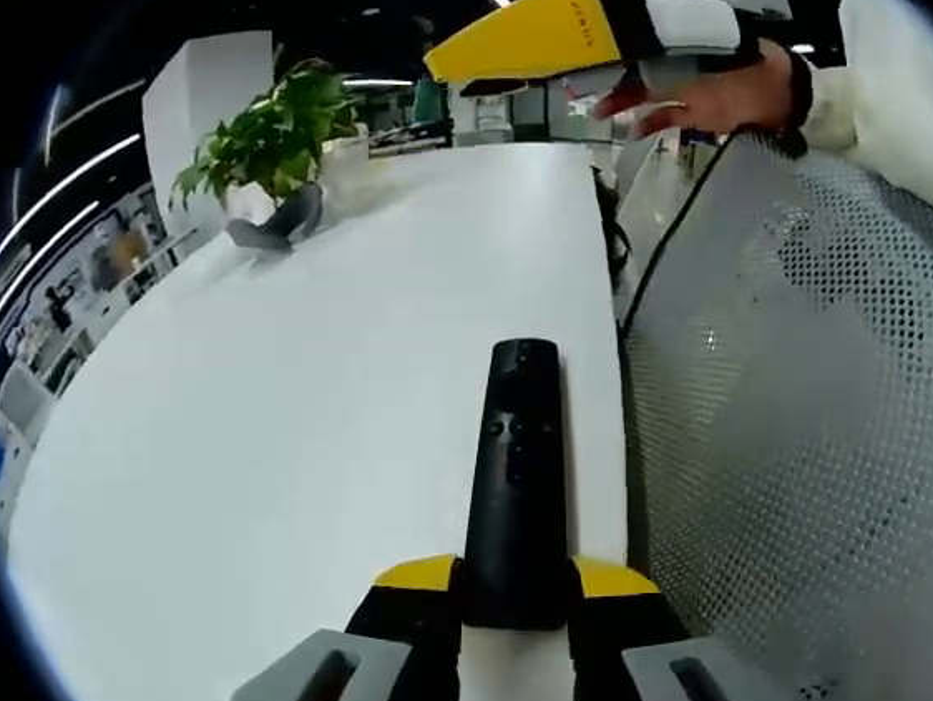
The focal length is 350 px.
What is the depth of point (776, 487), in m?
0.098
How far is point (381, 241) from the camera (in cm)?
38.3
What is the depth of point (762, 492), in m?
0.103
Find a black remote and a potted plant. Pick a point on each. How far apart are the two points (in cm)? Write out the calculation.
Black remote: pixel (513, 570), depth ~ 10.0 cm
Potted plant: pixel (274, 147), depth ~ 36.5 cm
Gap in the image plane ~ 59.1 cm
Depth gap = 36.5 - 10.0 = 26.5 cm
Distance = sqrt(gap in the image plane**2 + depth gap**2) = sqrt(59.1**2 + 26.5**2) = 64.8 cm
